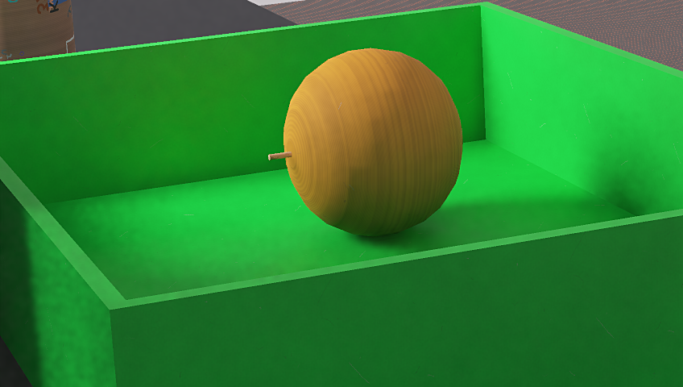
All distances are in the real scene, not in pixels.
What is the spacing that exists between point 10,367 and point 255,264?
5.52 inches

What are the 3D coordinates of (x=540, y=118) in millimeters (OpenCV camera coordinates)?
(98, -37, 1006)

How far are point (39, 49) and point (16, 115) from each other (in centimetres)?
8.3

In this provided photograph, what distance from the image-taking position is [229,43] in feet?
3.329

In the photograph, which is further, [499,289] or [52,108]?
[52,108]

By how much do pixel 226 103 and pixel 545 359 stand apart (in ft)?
1.291

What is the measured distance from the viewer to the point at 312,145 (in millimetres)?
880

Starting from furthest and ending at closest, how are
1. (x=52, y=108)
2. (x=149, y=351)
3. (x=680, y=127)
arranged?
(x=52, y=108) > (x=680, y=127) > (x=149, y=351)

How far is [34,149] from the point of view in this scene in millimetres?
993

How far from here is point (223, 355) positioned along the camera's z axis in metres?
0.622

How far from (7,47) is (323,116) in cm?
24.3

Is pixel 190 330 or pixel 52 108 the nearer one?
pixel 190 330

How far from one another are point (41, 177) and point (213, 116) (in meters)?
0.092

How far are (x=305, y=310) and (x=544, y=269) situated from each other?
8.1 cm

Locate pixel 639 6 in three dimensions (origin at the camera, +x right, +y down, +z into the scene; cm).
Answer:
(78.1, -48.9, 533.4)

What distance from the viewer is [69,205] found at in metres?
0.995

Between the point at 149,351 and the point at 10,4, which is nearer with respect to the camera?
the point at 149,351

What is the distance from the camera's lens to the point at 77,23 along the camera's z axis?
1495 mm

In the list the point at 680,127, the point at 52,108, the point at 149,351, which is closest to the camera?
the point at 149,351

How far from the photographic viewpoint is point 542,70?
99.6 centimetres

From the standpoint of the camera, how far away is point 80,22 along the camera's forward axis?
1498 mm

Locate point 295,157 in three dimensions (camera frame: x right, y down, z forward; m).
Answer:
(-0.020, -0.016, 0.892)

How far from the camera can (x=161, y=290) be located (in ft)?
2.810
